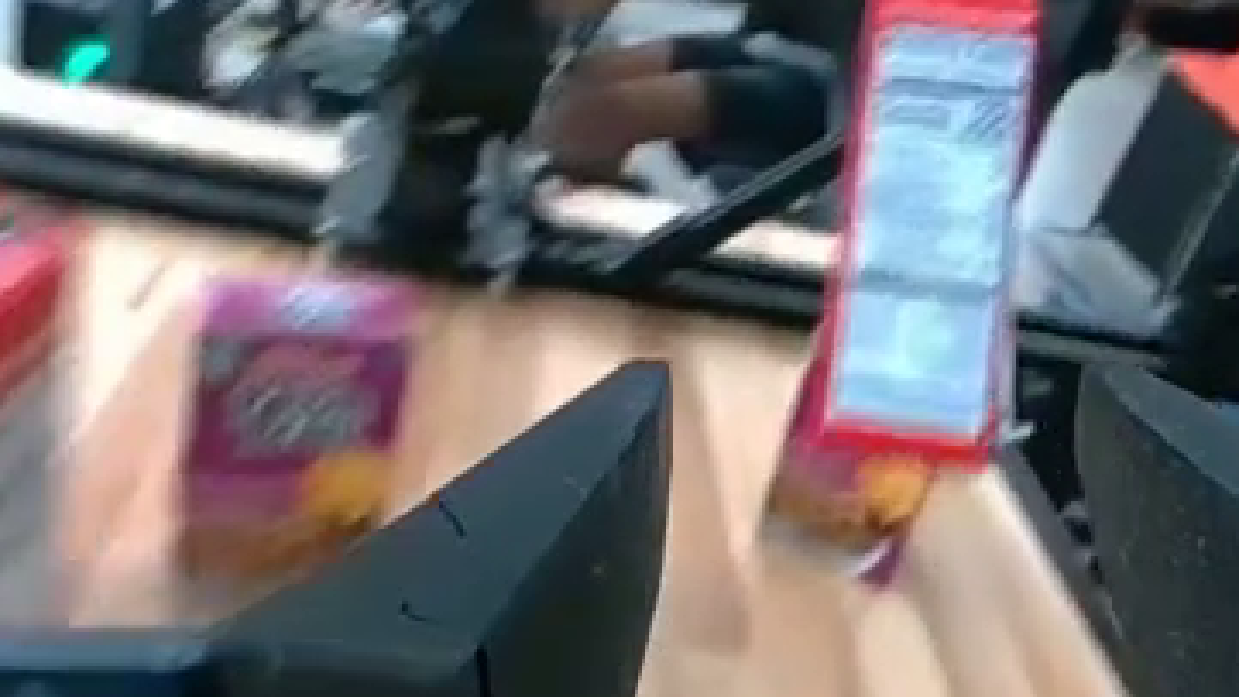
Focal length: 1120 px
depth reading for the box at pixel x=307, y=334	0.392 meters
object width the box at pixel x=307, y=334	0.072 meters
